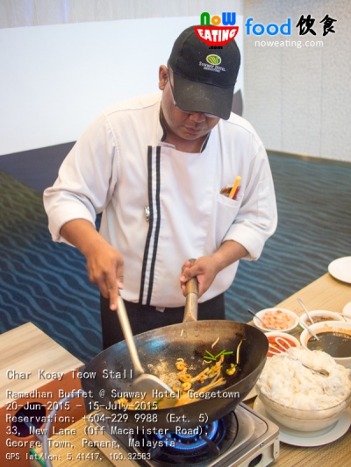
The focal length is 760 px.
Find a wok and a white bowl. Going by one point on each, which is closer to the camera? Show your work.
Wok: at (164, 369), depth ≈ 162.4 cm
White bowl: at (321, 314), depth ≈ 197.5 cm
Compare the depths: 162.4 < 197.5
Closer to the camera: wok
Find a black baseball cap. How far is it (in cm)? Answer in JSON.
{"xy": [204, 74], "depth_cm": 177.6}
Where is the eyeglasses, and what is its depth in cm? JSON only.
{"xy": [186, 111], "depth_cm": 177.8}
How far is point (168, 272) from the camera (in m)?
2.008
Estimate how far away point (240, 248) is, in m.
1.998
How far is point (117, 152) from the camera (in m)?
1.927
